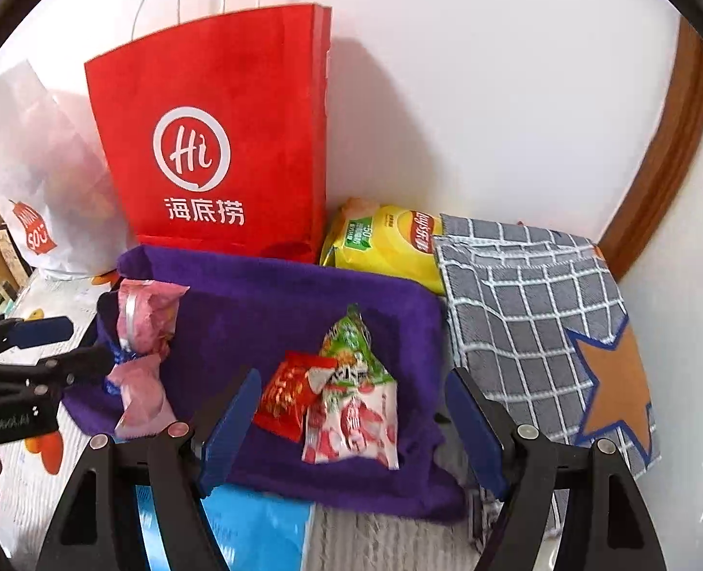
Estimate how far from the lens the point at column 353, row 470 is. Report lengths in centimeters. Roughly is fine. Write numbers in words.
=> Nineteen centimetres.
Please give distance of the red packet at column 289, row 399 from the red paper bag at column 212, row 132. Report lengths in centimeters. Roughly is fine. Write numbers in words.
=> Twenty-two centimetres.
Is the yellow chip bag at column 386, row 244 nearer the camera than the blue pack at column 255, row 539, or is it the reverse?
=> The blue pack.
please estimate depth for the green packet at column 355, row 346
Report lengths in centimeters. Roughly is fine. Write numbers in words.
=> Twenty-two centimetres.
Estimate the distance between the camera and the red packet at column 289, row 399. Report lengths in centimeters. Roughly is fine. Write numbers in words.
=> Twenty-one centimetres.
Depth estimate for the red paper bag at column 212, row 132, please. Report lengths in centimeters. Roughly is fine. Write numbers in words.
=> Twenty centimetres.
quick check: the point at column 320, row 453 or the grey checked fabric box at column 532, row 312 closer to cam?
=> The point at column 320, row 453.
